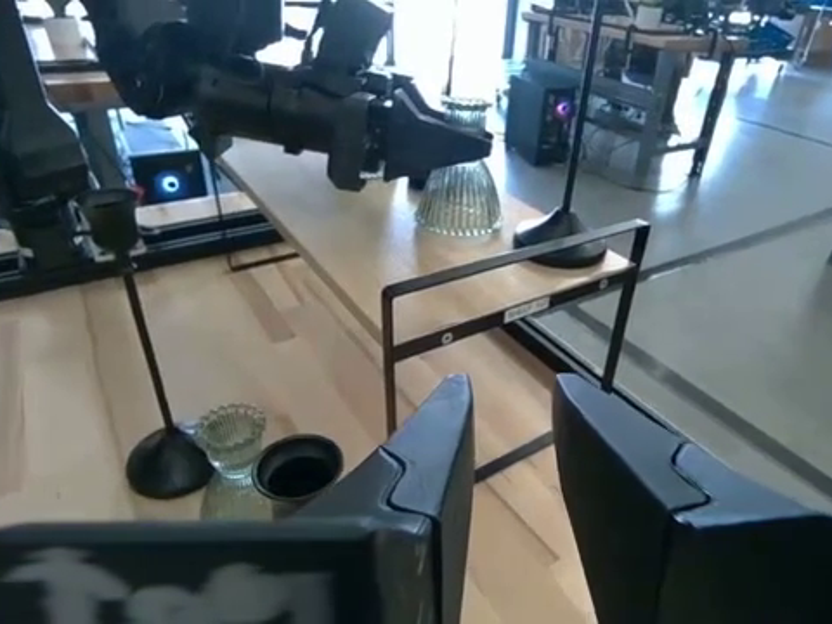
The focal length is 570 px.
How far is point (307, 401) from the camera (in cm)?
47.4
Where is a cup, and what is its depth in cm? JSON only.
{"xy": [297, 468], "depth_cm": 21.4}
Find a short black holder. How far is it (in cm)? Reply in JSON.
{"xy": [170, 470], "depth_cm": 39.0}
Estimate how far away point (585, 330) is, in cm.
213.8
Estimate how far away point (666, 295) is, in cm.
237.7
